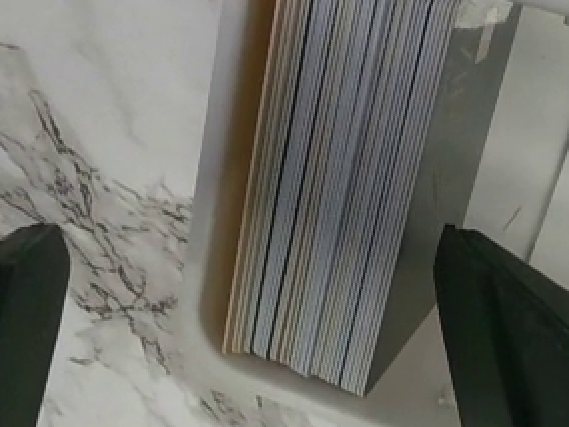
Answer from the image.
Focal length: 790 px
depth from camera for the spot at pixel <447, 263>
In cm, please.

approximately 14.4 cm

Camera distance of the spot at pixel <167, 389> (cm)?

approximately 26.6 cm

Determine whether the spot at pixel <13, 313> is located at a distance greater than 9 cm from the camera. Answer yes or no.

yes

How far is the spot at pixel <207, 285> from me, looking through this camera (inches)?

approximately 6.5 in

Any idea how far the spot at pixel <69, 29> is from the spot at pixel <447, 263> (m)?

approximately 0.137 m

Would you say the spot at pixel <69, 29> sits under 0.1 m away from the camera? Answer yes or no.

no

